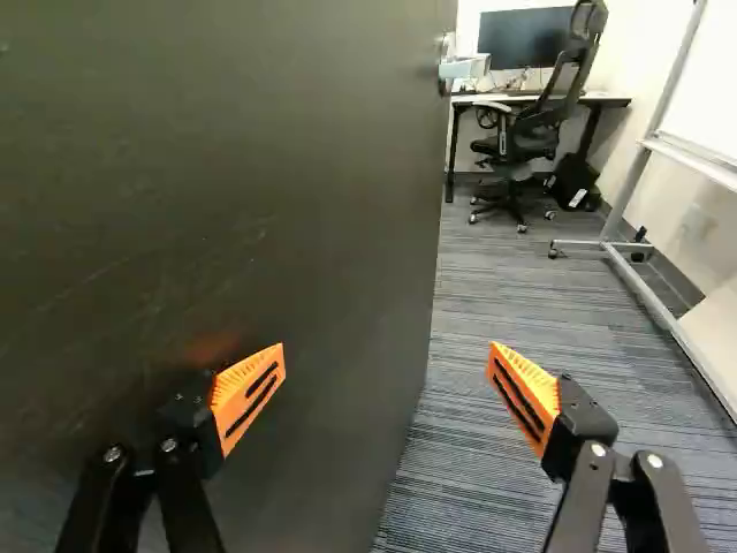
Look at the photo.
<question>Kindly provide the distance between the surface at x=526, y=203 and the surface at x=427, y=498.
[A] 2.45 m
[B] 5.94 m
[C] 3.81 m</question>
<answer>[A] 2.45 m</answer>
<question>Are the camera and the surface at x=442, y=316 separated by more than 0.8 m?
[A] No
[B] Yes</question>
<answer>[B] Yes</answer>
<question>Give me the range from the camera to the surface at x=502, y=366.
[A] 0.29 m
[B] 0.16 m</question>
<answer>[B] 0.16 m</answer>
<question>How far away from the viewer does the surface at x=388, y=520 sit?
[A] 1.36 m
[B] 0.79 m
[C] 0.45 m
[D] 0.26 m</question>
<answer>[B] 0.79 m</answer>
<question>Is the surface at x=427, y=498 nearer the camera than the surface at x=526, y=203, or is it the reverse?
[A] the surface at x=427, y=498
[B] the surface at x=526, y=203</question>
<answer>[A] the surface at x=427, y=498</answer>
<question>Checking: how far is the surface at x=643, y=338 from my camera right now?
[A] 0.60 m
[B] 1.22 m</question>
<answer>[B] 1.22 m</answer>
